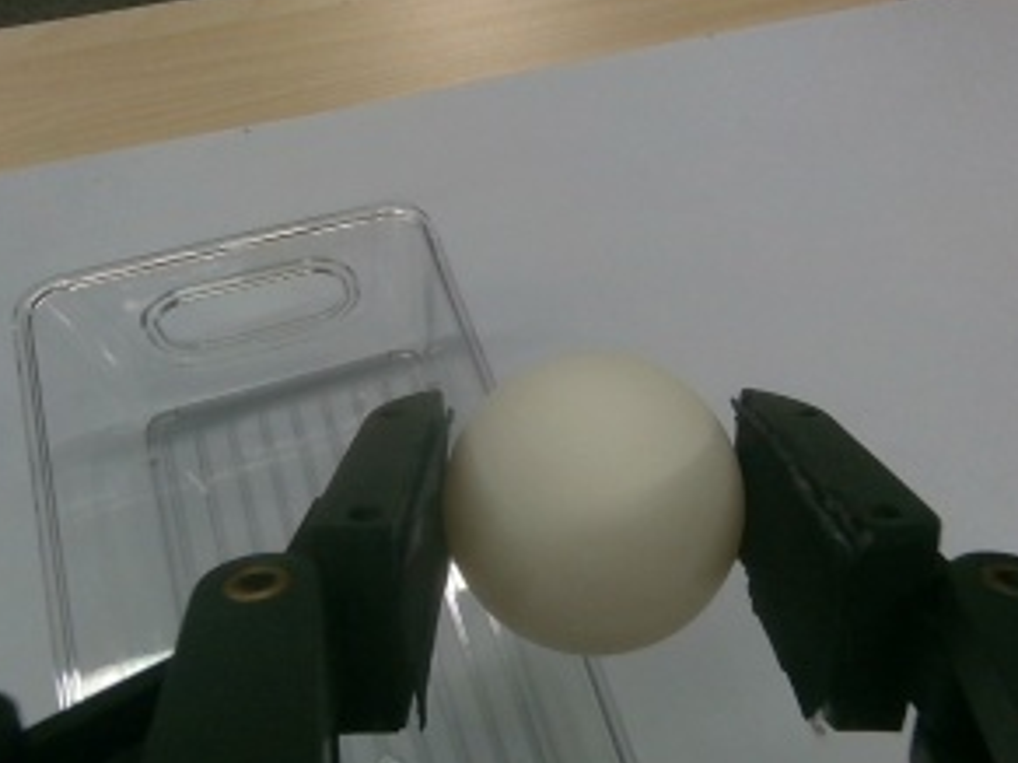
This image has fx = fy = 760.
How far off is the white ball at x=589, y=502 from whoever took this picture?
It's about 86 millimetres away.
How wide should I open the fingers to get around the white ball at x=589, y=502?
Best guess: 36 millimetres.
